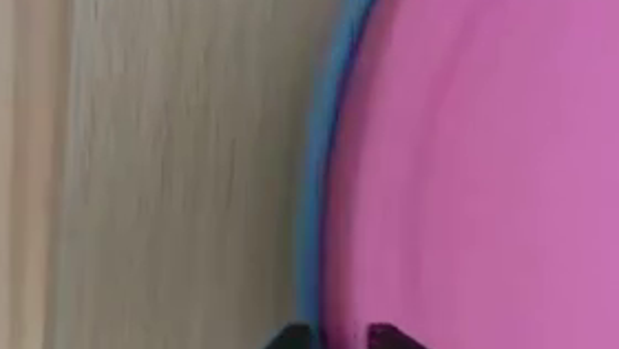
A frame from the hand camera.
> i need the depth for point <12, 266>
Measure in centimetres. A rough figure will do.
Around 26 centimetres
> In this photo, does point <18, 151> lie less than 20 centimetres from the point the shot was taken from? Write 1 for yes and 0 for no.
0
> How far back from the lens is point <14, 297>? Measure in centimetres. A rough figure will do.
Around 26 centimetres
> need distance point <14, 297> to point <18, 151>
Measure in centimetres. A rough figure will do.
Around 5 centimetres
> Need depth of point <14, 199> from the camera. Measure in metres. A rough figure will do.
Around 0.26 metres
